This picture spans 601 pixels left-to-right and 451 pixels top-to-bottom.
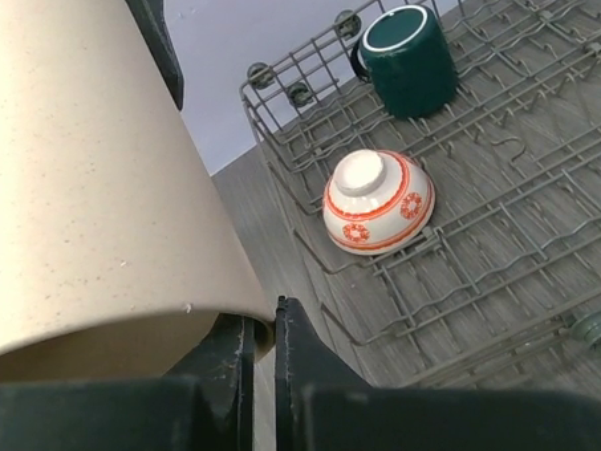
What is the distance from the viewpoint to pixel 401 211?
47.5 cm

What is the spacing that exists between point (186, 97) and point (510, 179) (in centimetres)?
43.6

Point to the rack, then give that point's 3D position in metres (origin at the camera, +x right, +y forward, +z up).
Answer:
(519, 234), at (0.186, 0.449, -0.008)

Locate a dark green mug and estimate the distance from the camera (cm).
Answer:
[407, 57], 52.9 cm

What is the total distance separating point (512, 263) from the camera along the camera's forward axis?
431 millimetres

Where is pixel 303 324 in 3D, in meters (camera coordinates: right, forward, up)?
(0.001, 0.116, -0.022)

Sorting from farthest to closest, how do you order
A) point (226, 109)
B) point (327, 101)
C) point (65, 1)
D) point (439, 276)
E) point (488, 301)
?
point (226, 109)
point (327, 101)
point (439, 276)
point (488, 301)
point (65, 1)

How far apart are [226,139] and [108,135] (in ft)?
2.169

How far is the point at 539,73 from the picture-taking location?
54.4 centimetres

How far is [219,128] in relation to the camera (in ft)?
2.473

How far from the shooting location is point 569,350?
14.74 inches

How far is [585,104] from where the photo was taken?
496 mm

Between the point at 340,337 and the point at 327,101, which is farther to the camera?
the point at 327,101

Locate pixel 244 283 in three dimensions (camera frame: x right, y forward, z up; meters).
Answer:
(-0.013, 0.116, -0.013)

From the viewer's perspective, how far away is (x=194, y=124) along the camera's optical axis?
737 millimetres

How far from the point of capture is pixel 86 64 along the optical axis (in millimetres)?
136

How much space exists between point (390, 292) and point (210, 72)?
405 mm

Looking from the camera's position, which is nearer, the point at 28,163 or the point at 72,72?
the point at 28,163

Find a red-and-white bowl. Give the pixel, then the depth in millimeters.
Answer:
(378, 202), 475 millimeters

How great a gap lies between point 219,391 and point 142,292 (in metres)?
0.028
